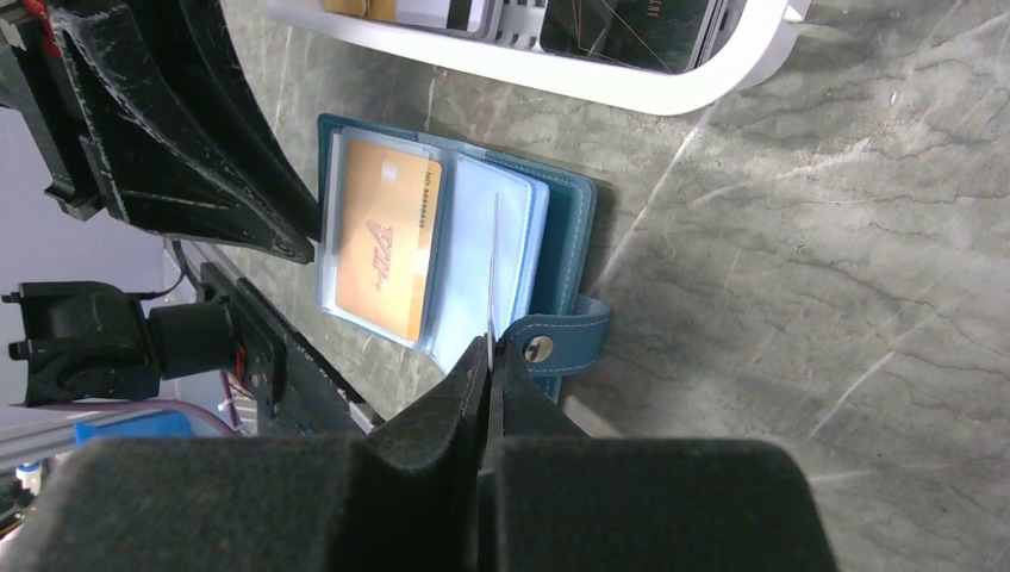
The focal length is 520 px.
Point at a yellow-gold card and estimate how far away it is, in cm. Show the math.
Position in the image: (391, 178)
Edges: (371, 322), (395, 149)
Span in the image = sqrt((395 - 371)**2 + (322 - 149)**2) = 175 px
Real span ~ 8.5 cm
Distance from the camera = focal length * real span / span in the image = 520 * 8.5 / 175 = 25.3 cm
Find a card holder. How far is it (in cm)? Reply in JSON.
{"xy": [559, 330], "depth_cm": 15.5}
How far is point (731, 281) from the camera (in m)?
0.148
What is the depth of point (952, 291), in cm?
11.3
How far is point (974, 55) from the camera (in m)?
0.106
